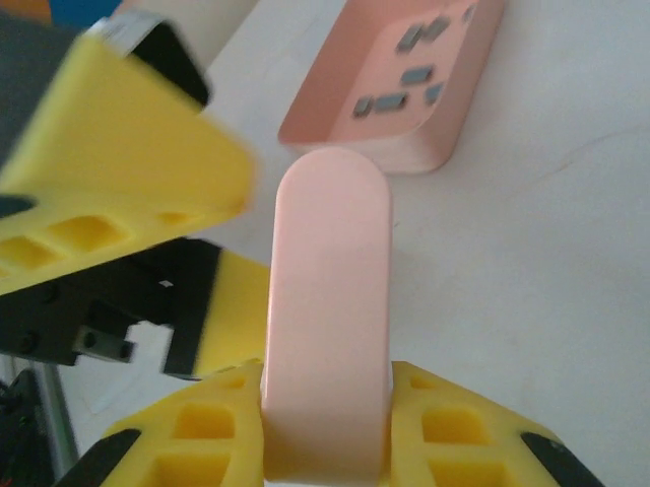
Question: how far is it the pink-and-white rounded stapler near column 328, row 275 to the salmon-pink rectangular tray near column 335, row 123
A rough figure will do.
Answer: It's about 29 centimeters.

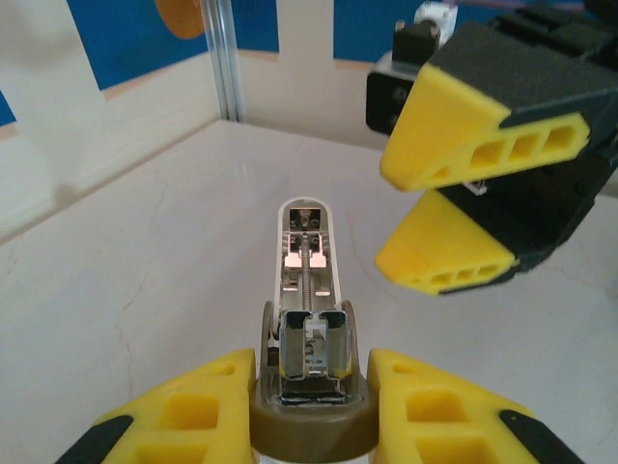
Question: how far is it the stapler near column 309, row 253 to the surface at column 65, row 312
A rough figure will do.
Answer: It's about 39 centimeters.

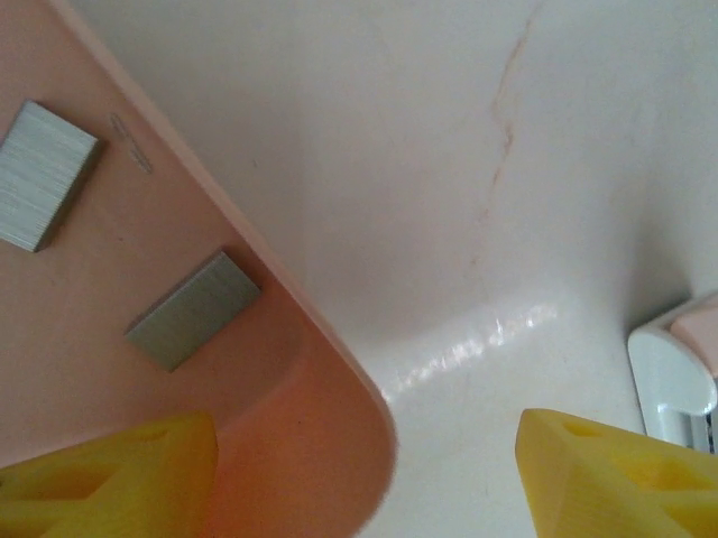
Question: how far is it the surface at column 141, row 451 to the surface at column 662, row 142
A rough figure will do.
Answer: It's about 14 centimeters.

